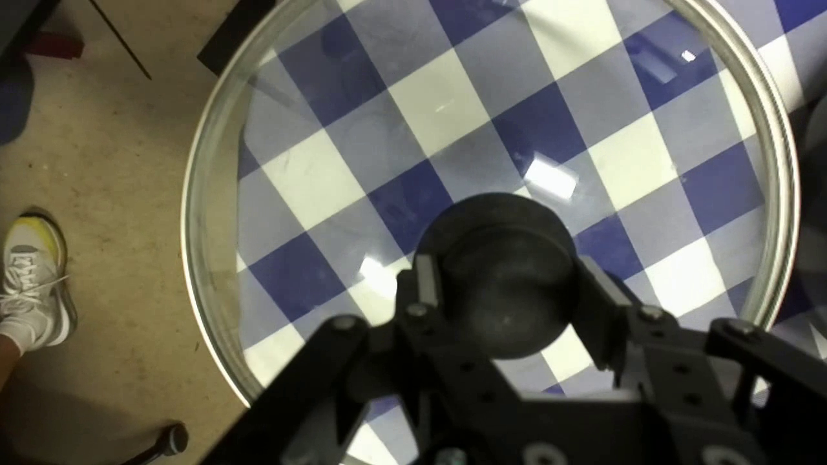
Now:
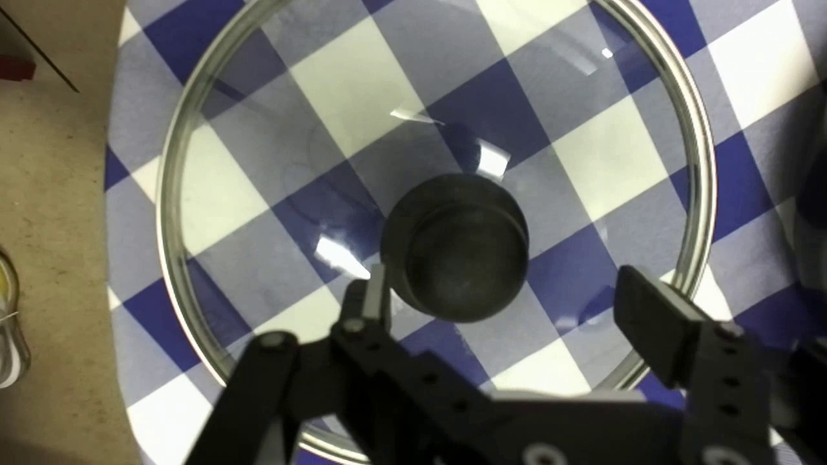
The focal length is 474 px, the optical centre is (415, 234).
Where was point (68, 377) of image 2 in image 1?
[111, 337]
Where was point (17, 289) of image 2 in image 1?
[65, 254]
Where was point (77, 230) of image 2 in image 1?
[121, 201]
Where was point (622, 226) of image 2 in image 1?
[643, 214]
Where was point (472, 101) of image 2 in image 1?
[530, 113]
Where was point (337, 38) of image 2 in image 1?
[427, 63]
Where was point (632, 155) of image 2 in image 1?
[654, 158]
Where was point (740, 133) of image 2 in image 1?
[743, 141]
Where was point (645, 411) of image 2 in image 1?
on the gripper
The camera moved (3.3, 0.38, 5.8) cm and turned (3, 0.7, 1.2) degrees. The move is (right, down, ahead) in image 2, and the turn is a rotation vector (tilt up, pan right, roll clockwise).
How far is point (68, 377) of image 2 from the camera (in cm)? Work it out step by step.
Match in image 1: (111, 337)
Lens distortion: small
Corrected for the turn = (111, 337) rotated by (-3, -0.7, -1.2) degrees = (101, 371)
Disparity in x = 101 - 68 = 33 px
Pixels from centre = 101 - 415 = -314 px
Depth = (focal length * move right - pixels from centre * move ahead) / disparity = (474 * 3.3 - (-314) * 5.8) / 33 = (1564.2 - (-1821.2)) / 33 = 3385.4 / 33 = 102.6 cm
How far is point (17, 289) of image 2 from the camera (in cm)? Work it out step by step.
Match in image 1: (65, 254)
Lens distortion: small
Corrected for the turn = (65, 254) rotated by (-3, -0.7, -1.2) degrees = (55, 287)
Disparity in x = 55 - 17 = 38 px
Pixels from centre = 55 - 415 = -360 px
Depth = (focal length * move right - pixels from centre * move ahead) / disparity = (474 * 3.3 - (-360) * 5.8) / 38 = (1564.2 - (-2088)) / 38 = 3652.2 / 38 = 96.1 cm
